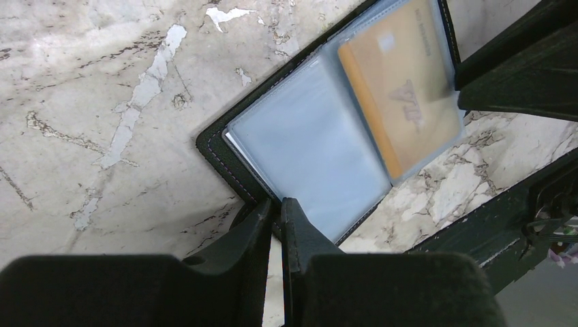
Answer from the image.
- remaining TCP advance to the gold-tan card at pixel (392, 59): 6 cm
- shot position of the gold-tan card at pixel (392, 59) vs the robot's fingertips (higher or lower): higher
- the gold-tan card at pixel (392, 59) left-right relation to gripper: right
